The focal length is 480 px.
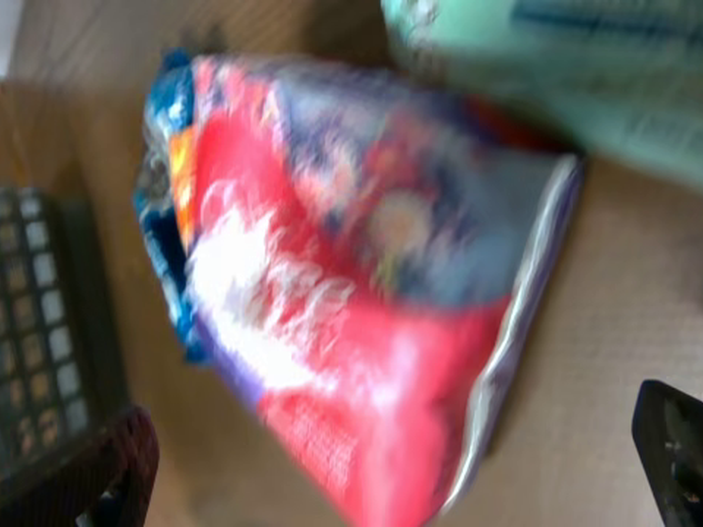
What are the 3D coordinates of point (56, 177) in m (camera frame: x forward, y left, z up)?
(0.600, 0.360, 0.105)

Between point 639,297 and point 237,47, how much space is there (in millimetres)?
212

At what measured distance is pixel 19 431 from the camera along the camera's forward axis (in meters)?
0.435

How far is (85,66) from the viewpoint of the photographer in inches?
17.17

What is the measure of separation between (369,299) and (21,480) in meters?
0.067

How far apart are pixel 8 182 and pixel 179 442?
61.4cm

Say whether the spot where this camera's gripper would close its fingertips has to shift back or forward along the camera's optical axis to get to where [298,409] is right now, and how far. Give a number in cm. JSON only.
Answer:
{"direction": "forward", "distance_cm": 3.4}

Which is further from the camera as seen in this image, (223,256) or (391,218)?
(223,256)

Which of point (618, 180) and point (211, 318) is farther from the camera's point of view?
point (211, 318)

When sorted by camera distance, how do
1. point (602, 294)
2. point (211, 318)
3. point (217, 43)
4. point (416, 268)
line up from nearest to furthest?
1. point (416, 268)
2. point (602, 294)
3. point (211, 318)
4. point (217, 43)

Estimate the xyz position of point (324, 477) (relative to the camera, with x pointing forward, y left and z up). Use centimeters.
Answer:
(13.1, 0.7, -5.9)

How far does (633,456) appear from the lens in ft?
0.402

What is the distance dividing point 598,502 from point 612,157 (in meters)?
0.098

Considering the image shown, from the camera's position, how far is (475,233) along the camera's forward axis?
3.82 inches

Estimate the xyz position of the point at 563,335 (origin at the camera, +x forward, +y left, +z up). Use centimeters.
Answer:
(13.2, -6.1, -2.1)

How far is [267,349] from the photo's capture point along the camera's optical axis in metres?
0.127

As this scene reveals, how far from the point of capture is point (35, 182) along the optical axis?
69.9 cm

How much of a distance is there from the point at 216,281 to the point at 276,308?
3.0 centimetres

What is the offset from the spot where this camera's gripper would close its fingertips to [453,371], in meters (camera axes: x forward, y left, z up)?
(0.013, -0.018, 0.010)

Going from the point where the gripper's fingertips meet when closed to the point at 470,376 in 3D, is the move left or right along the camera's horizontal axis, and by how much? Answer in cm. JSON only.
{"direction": "right", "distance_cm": 2.2}

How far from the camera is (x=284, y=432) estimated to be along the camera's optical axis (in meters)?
0.139

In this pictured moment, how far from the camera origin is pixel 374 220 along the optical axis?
105mm

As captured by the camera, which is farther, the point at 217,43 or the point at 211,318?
the point at 217,43

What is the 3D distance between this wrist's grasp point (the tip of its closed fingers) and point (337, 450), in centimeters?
3.2

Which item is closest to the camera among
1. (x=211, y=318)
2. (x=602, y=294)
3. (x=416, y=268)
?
(x=416, y=268)

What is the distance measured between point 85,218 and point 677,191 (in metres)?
0.531

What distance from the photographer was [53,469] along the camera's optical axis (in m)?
0.069
